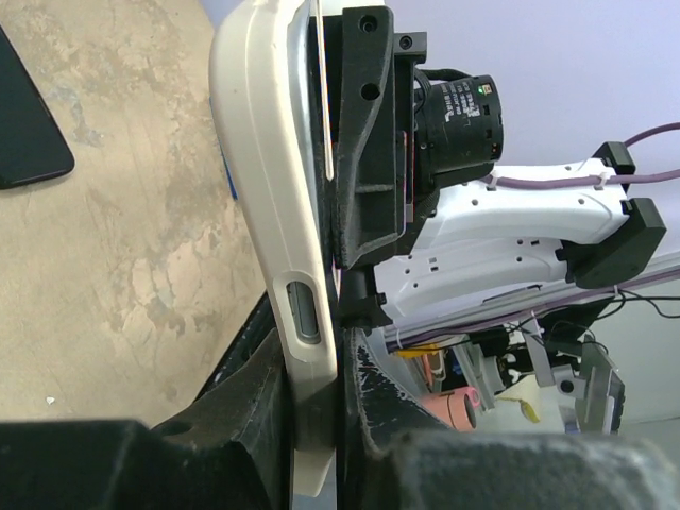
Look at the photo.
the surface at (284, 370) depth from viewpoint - 105 millimetres.
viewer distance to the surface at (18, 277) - 316 millimetres.
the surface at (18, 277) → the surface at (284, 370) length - 298 millimetres.
